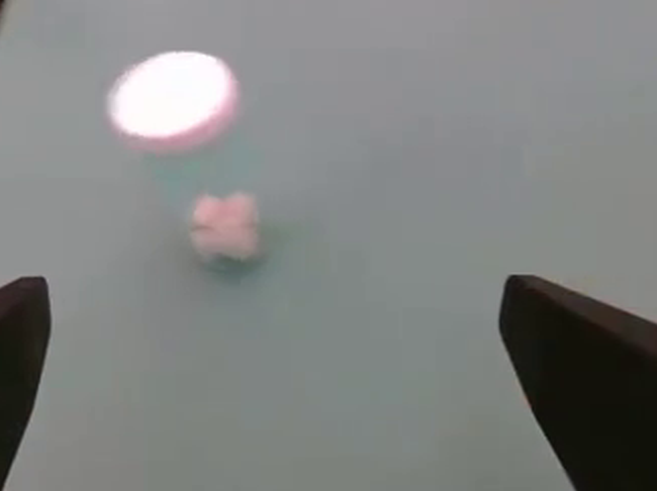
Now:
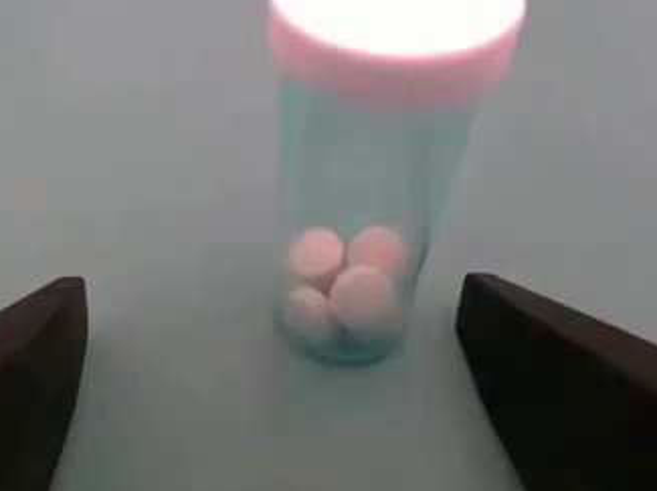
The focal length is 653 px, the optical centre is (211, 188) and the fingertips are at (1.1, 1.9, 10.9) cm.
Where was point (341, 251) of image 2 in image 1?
[221, 206]
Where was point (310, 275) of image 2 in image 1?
[205, 222]
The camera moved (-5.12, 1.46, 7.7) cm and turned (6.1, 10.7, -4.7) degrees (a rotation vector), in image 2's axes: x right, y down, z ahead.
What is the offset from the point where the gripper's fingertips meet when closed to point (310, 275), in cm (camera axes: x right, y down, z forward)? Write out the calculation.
Same point in image 1: (205, 222)
Lens distortion: small
Corrected for the turn = (205, 222) rotated by (-6.1, -10.7, 4.7) degrees = (75, 288)
Disparity in x = 75 - 310 = -235 px
Pixels from centre = 75 - 211 = -136 px
Depth = (focal length * move right - pixels from centre * move ahead) / disparity = (653 * (-5.12) - (-136) * 7.7) / (-235) = (-3343.36 - (-1047.2)) / (-235) = -2296.16 / (-235) = 9.8 cm
Right of the camera = (x - centre x) * depth / focal length = (310 - 211) * 9.8 / 653 = 1.5 cm
Down from the camera = (y - centre y) * depth / focal length = (275 - 188) * 9.8 / 653 = 1.3 cm
From the fingertips = (right, down, depth) - fingertips = (1.5, 1.3, 9.8) - (1.1, 1.9, 10.9) = (0.4, -0.6, -1.1) cm
Would closing now pinch that exact spot? yes
